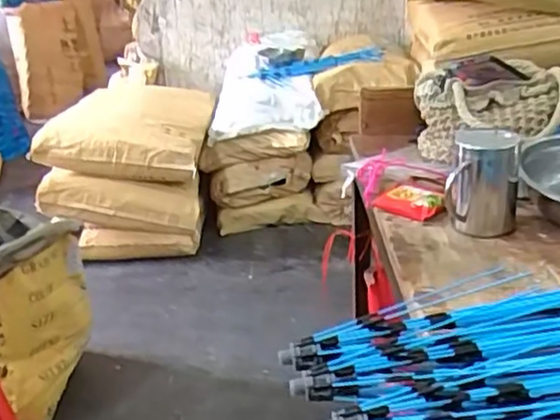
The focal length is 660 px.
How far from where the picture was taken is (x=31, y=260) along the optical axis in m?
1.672

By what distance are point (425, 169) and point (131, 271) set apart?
6.114ft

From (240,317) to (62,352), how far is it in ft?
2.078

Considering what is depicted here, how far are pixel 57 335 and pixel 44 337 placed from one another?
0.044m

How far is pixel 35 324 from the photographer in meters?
1.710

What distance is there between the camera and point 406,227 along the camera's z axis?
2.903 ft

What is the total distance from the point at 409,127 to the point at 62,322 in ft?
3.598

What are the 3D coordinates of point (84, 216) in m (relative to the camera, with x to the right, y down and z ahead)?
(-0.774, 0.024, 2.629)

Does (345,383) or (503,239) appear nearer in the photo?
(345,383)

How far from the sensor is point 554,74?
1091 mm

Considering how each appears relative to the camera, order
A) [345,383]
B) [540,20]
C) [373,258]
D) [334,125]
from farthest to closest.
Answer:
[334,125]
[540,20]
[373,258]
[345,383]

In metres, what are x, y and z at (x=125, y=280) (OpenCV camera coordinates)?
(-0.618, 0.283, 2.643)

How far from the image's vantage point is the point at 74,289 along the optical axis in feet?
6.179

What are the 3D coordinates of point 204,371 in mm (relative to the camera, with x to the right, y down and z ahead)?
(-230, 495, 2024)

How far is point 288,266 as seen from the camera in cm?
271.5

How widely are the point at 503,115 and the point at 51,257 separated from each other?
1.207 meters

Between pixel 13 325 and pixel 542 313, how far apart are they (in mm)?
1417

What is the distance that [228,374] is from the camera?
2.004 metres

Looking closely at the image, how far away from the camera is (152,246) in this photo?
2694mm

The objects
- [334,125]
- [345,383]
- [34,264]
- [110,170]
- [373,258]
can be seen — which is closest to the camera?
[345,383]

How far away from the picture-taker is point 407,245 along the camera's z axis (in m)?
0.832

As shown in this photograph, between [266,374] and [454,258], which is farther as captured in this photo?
[266,374]

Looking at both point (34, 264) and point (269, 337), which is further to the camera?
point (269, 337)
